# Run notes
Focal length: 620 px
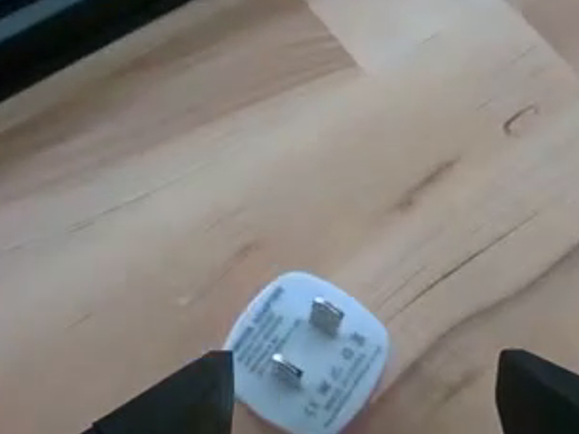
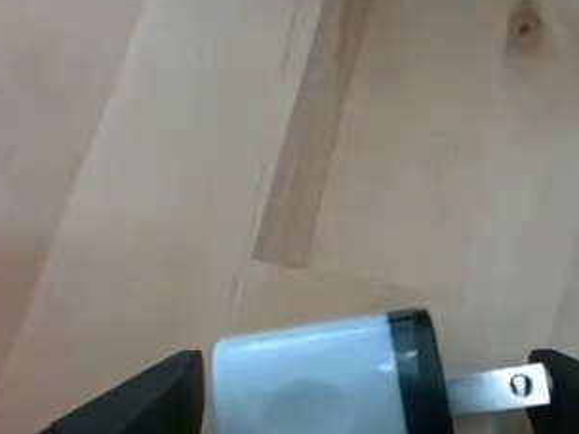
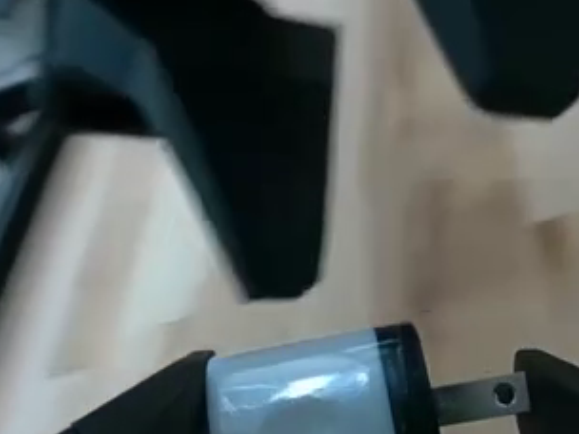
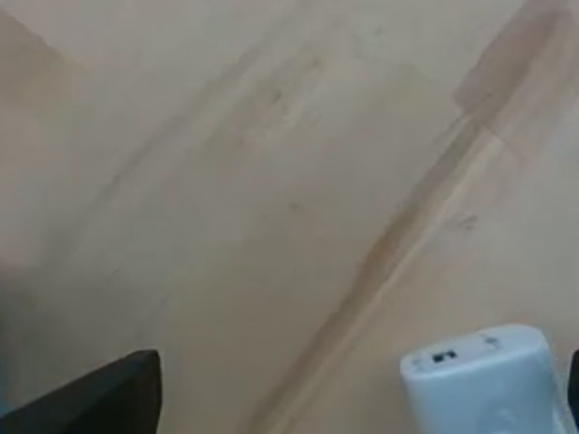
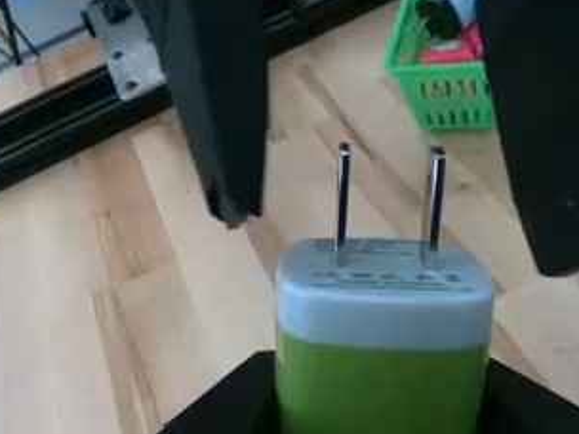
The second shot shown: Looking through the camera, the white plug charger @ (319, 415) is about 0.086 metres away.
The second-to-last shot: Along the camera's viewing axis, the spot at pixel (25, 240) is 0.138 metres out.
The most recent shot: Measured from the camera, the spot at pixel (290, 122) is 0.435 metres away.
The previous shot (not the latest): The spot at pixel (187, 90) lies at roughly 0.140 metres from the camera.
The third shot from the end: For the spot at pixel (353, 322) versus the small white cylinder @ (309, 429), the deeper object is the spot at pixel (353, 322).
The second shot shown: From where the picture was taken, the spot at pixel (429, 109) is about 0.137 metres away.
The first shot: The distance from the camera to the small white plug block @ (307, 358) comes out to 0.117 metres.
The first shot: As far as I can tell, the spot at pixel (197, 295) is 0.159 metres from the camera.
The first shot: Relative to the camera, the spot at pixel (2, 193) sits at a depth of 0.170 metres.
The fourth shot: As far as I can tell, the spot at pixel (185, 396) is 0.137 metres from the camera.
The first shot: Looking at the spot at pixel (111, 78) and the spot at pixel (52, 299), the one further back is the spot at pixel (111, 78).
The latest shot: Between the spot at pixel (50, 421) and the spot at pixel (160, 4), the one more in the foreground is the spot at pixel (160, 4).
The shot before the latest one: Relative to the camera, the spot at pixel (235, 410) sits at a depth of 0.136 metres.
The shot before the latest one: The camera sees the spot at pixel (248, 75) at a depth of 0.141 metres.
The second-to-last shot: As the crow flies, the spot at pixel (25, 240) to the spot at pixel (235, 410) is 0.060 metres.
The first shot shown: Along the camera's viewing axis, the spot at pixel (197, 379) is 0.089 metres out.
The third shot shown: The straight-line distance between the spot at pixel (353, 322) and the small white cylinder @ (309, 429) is 0.120 metres.
